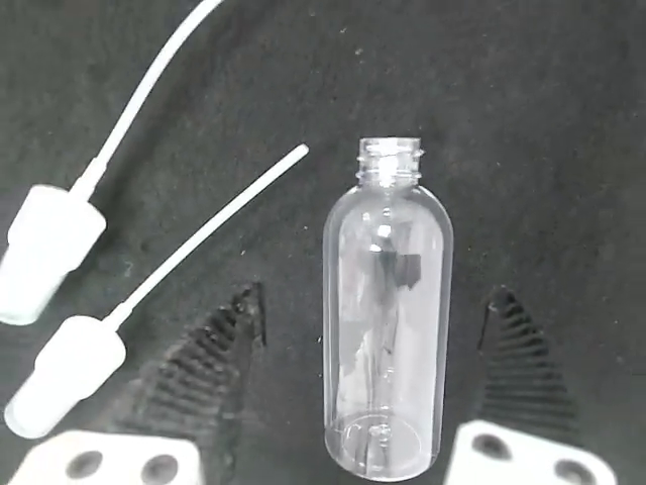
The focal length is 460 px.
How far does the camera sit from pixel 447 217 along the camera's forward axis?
160 mm

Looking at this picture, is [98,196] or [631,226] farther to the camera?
[631,226]

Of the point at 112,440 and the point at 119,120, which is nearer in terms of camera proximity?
the point at 112,440

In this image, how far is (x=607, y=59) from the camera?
0.534ft

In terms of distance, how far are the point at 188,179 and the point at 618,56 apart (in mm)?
158

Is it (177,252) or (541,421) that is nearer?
(541,421)

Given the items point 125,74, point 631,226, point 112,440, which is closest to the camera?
point 112,440

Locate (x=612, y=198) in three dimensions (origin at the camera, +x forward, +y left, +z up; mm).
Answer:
(175, -112, 15)

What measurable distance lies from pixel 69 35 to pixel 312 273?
0.11 m

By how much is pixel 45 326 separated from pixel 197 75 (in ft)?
0.34

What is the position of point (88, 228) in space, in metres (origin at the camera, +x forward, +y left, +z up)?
(0.150, 0.075, 0.003)

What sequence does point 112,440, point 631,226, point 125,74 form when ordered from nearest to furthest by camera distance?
point 112,440
point 125,74
point 631,226

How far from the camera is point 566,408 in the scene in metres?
0.08

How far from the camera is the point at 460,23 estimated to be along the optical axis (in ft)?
0.51

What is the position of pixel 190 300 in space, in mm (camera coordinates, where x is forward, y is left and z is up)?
(167, 47, -23)

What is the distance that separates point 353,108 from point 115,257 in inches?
3.85

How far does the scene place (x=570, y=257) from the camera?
0.18 m

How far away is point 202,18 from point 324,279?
0.316 feet

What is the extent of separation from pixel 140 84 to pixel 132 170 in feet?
0.09

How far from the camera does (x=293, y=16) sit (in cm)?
15.0

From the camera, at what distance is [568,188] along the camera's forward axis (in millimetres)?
172

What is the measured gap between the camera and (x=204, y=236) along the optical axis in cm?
16.2

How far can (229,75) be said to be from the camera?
15.2cm
